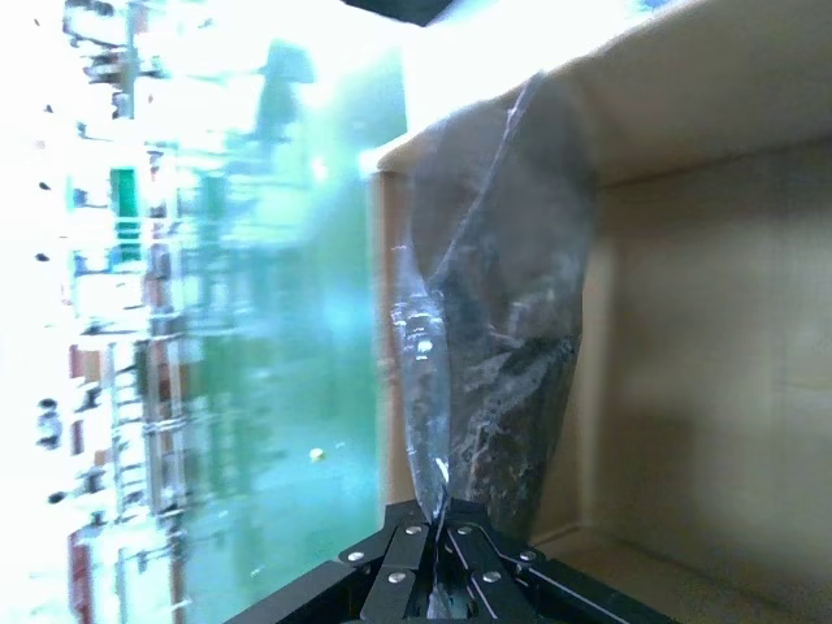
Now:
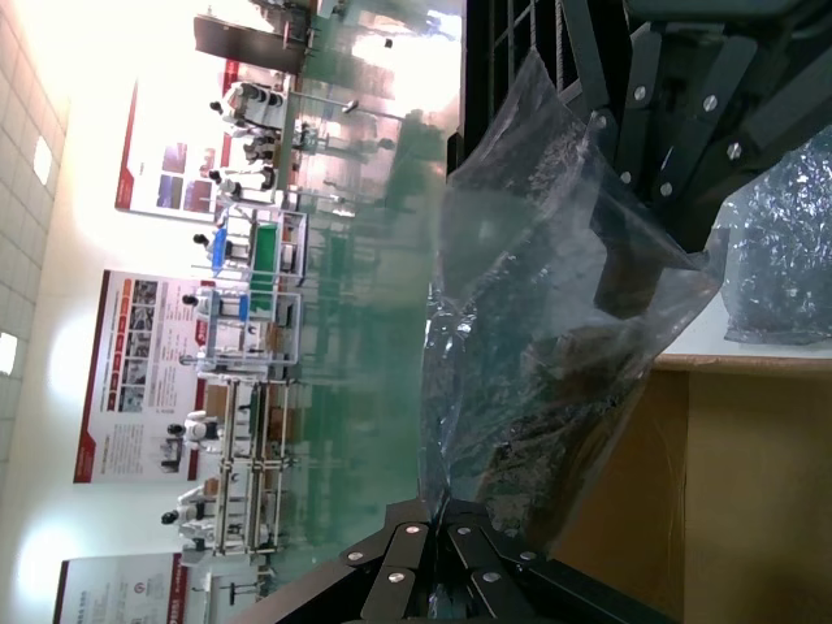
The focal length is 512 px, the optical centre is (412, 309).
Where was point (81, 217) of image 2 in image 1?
out of view
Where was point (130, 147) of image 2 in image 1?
out of view
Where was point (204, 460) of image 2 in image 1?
[90, 431]
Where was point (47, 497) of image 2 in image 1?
out of view
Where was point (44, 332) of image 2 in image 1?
out of view
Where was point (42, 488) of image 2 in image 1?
out of view
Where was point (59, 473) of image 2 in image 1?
out of view
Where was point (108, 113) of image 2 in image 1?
out of view
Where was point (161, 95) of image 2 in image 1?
out of view
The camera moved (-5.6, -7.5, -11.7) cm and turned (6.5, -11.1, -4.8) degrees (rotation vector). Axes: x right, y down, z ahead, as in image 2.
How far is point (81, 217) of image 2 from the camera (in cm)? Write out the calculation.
Same point in image 1: out of view, so can't triangulate
Depth ≈ 589.0 cm
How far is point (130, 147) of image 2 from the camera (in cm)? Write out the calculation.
Same point in image 1: out of view, so can't triangulate
Depth ≈ 605.8 cm
